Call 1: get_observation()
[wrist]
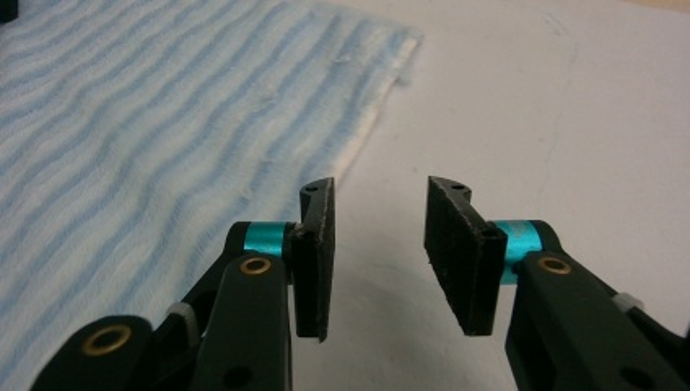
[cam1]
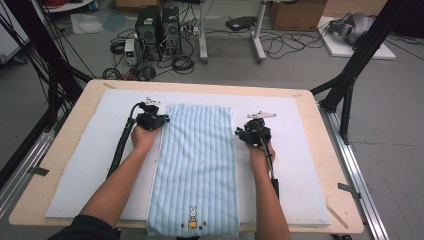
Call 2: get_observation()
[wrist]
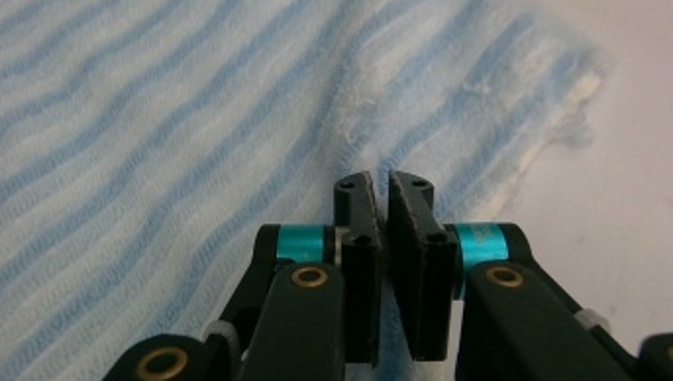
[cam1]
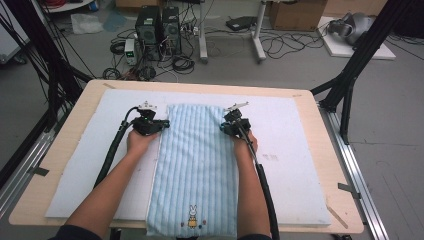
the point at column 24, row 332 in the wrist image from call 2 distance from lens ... 10.5 cm
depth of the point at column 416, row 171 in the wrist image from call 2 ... 12.5 cm
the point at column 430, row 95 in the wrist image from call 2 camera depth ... 13.7 cm
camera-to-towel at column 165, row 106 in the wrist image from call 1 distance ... 17.5 cm
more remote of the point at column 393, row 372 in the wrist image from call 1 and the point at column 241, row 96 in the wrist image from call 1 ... the point at column 241, row 96 in the wrist image from call 1
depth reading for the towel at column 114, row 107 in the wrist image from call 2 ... 13.4 cm
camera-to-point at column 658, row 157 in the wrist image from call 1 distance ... 14.2 cm
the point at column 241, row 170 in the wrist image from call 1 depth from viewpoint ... 15.1 cm
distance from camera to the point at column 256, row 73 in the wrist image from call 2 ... 14.0 cm
